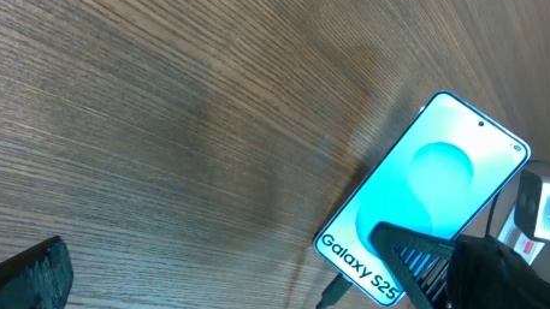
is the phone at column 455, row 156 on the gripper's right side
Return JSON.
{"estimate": true}

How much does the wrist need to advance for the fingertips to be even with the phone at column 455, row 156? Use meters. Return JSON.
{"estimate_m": 0.145}

